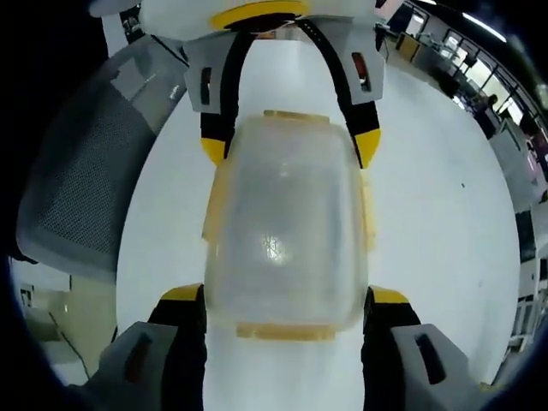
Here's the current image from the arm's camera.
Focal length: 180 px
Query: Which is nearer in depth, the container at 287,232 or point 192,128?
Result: The container at 287,232.
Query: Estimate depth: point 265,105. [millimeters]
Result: 255mm.
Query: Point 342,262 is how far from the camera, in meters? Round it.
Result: 0.17m.
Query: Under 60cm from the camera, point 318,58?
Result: Yep.
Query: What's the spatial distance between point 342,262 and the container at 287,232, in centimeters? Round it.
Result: 6cm.
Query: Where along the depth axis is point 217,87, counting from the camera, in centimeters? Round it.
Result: 9cm.
